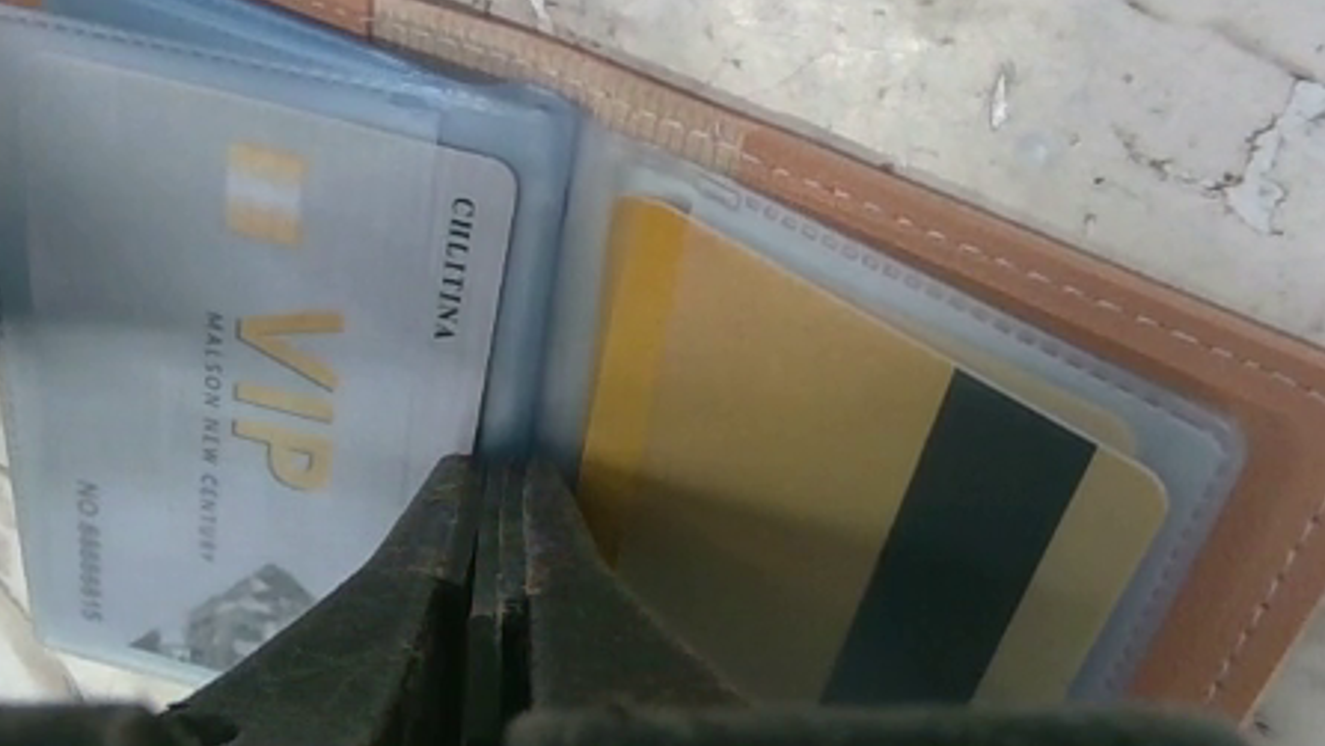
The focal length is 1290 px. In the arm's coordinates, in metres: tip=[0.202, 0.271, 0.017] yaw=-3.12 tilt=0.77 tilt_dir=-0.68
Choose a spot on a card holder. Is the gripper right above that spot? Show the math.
Card holder: pixel (1302, 405)
Where the gripper would land: (532, 459)
Offset right in the picture: about 0.076 m
Offset up in the picture: about 0.030 m
Picture right, in the arm's axes = (cos(yaw), sin(yaw)) = (cos(-3.12), sin(-3.12)) = (-1.000, -0.022)
Picture up, in the arm's axes = (-sin(yaw), cos(yaw)) = (0.022, -1.000)
Move = offset right * picture right + offset up * picture up = 0.076 * (-1.000, -0.022) + 0.030 * (0.022, -1.000) = (-0.075, -0.032) m
Goal = tip + move = (0.202, 0.271) + (-0.075, -0.032) = (0.127, 0.239) m
Distance to move = sqrt((-0.075)^2 + (-0.032)^2) = 0.082 m
Lined up (within 0.02 m)? 0.082 >= 0.02, so no
